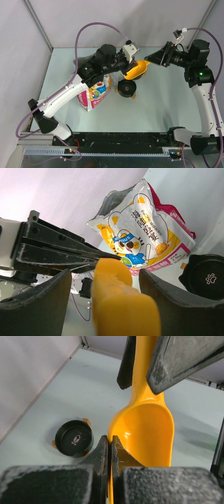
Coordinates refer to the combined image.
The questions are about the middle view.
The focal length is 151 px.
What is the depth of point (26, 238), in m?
0.182
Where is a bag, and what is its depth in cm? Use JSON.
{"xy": [145, 234], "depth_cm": 44.4}
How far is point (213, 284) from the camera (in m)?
0.404
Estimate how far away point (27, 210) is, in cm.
74.0
